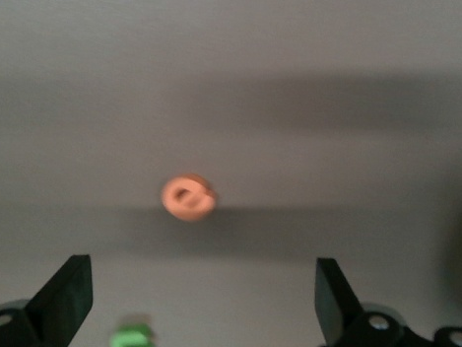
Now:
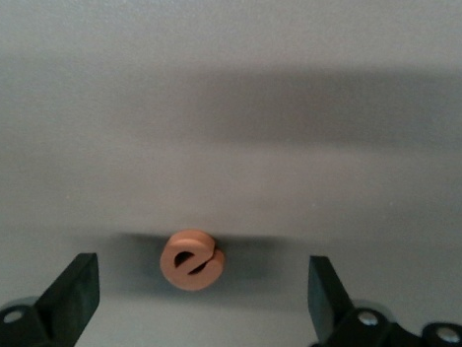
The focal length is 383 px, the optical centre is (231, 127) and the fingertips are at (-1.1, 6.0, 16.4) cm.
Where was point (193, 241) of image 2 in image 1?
[192, 181]
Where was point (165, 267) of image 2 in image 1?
[166, 199]
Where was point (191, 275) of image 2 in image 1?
[190, 208]
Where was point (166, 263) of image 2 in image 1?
[167, 196]
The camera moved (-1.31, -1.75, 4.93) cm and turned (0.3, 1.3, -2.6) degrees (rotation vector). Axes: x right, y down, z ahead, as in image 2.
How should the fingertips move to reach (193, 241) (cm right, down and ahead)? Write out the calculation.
In image 1: (192, 181)
Lens distortion: small
Corrected for the turn = (192, 181) rotated by (-0.3, -1.3, 2.6) degrees = (181, 181)
Shift in y = 181 - 241 = -60 px
Pixels from centre = 181 - 127 = 54 px
Depth = (focal length * move down - pixels from centre * move ahead) / shift = (383 * (-1.75) - 54 * 4.93) / (-60) = (-670.25 - 266.22) / (-60) = -936.47 / (-60) = 15.6 cm
Right of the camera = (x - centre x) * depth / focal length = (193 - 231) * 15.6 / 383 = -1.5 cm
Down from the camera = (y - centre y) * depth / focal length = (241 - 127) * 15.6 / 383 = 4.6 cm
Offset = (right, down, depth) - fingertips = (-1.5, 4.6, 15.6) - (-1.1, 6.0, 16.4) = (-0.4, -1.4, -0.8) cm
Would the fingertips close on that exact spot? maybe
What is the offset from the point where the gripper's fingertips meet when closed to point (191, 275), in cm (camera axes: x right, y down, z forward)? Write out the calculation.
In image 1: (190, 208)
Lens distortion: small
Corrected for the turn = (190, 208) rotated by (-0.3, -1.3, 2.6) degrees = (177, 208)
Shift in y = 208 - 275 = -67 px
Pixels from centre = 208 - 127 = 81 px
Depth = (focal length * move down - pixels from centre * move ahead) / shift = (383 * (-1.75) - 81 * 4.93) / (-67) = (-670.25 - 399.33) / (-67) = -1069.58 / (-67) = 16.0 cm
Right of the camera = (x - centre x) * depth / focal length = (191 - 231) * 16.0 / 383 = -1.7 cm
Down from the camera = (y - centre y) * depth / focal length = (275 - 127) * 16.0 / 383 = 6.2 cm
Offset = (right, down, depth) - fingertips = (-1.7, 6.2, 16.0) - (-1.1, 6.0, 16.4) = (-0.6, 0.2, -0.4) cm
Would the fingertips close on that exact spot? yes
